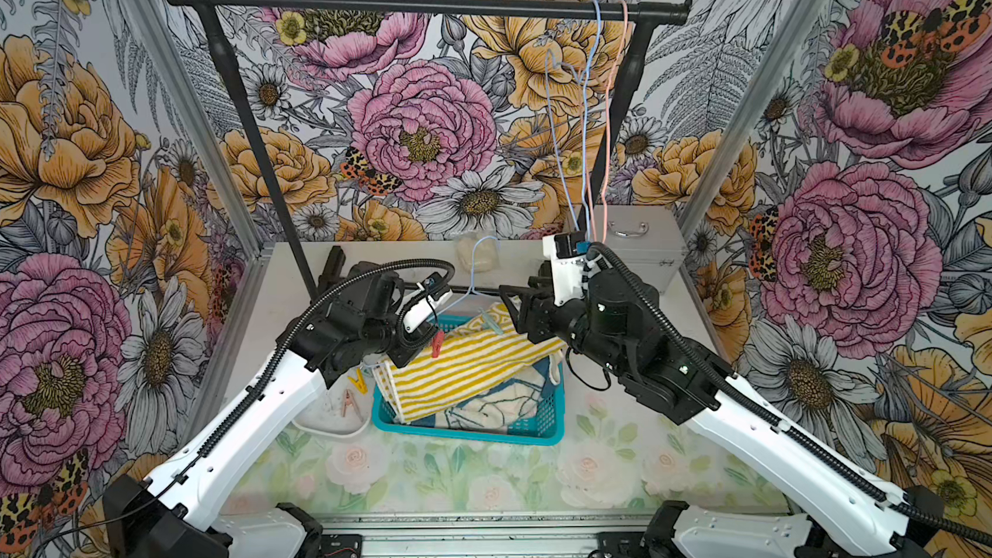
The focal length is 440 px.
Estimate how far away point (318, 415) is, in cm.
92.3
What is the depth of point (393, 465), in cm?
85.8
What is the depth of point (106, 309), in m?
0.731
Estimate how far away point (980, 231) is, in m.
0.563
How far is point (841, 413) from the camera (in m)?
0.764
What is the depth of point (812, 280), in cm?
81.7
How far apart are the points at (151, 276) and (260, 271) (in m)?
0.360
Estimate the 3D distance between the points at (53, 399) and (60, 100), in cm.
43.1
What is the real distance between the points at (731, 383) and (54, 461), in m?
0.887
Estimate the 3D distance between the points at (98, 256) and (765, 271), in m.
1.255
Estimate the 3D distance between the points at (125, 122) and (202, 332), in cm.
46.2
